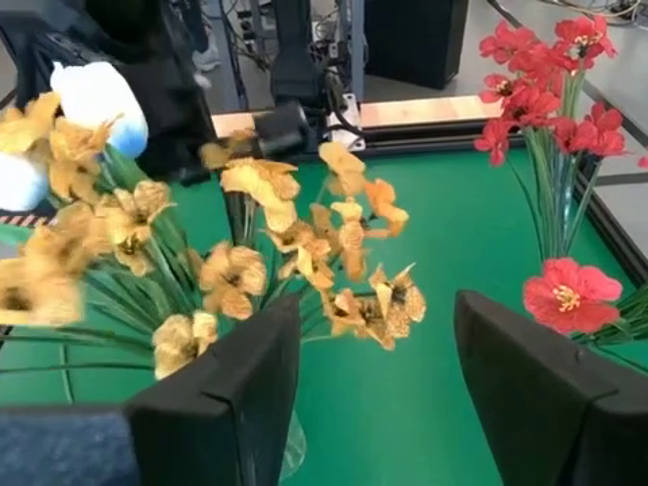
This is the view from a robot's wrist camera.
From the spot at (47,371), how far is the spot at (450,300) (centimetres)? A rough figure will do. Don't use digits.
Forty-five centimetres
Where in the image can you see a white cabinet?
Not in this picture
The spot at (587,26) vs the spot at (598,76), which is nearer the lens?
The spot at (587,26)
